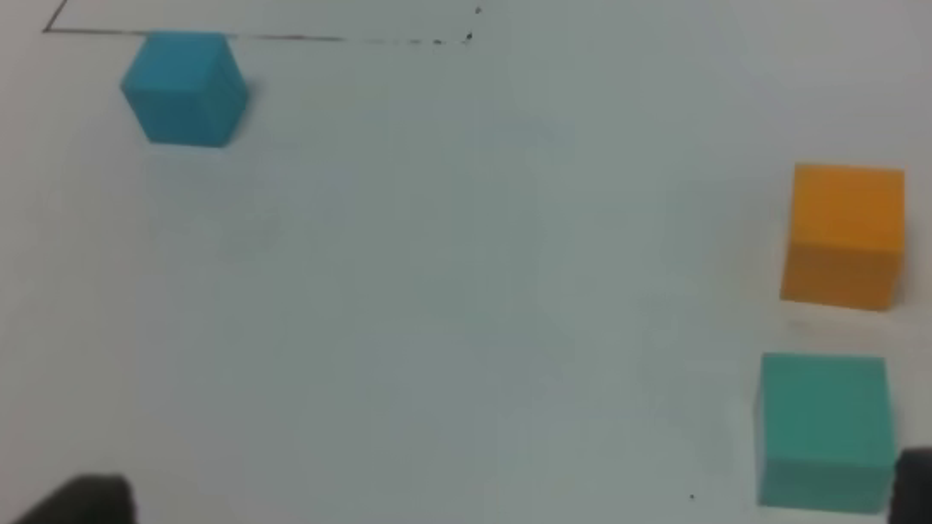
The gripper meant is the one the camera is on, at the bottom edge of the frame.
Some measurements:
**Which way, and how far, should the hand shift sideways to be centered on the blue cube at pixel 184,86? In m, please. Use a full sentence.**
Taken left-right from the claw, the blue cube at pixel 184,86 is located 0.121 metres to the left.

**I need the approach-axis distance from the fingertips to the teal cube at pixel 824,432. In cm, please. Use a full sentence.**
Along where the gripper points, the separation between its tips and the teal cube at pixel 824,432 is 19.2 centimetres.

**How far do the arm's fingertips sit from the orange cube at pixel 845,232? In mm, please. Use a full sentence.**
The Euclidean distance from the gripper fingertips to the orange cube at pixel 845,232 is 304 millimetres.

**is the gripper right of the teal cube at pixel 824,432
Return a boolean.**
False

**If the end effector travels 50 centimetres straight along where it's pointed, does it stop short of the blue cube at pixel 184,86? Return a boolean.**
False

